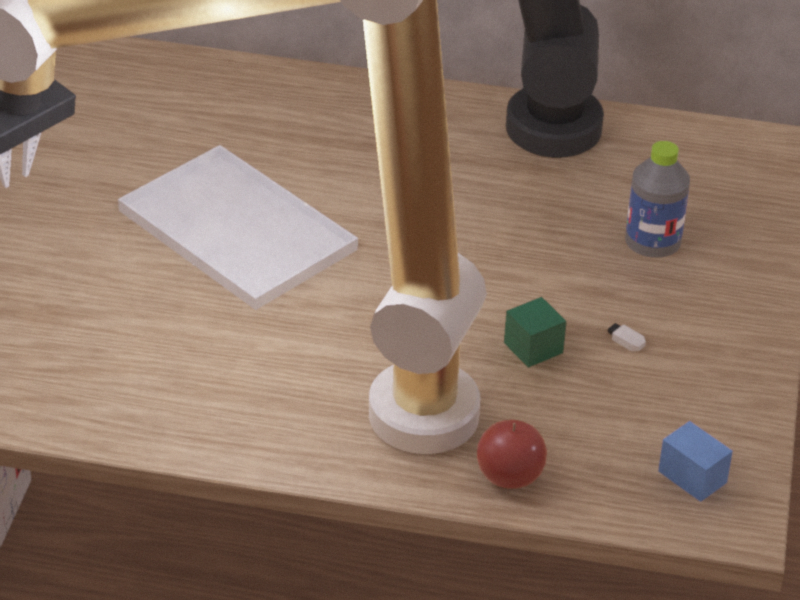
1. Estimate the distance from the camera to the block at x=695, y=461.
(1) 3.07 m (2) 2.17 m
2
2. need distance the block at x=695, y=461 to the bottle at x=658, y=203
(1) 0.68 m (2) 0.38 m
2
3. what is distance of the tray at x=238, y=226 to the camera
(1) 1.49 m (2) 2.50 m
2
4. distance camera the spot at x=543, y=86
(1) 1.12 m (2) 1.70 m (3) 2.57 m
3
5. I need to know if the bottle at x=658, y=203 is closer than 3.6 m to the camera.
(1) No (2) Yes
2
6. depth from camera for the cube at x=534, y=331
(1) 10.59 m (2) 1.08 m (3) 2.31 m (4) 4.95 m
3
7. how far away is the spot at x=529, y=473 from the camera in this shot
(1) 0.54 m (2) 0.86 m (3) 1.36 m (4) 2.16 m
4
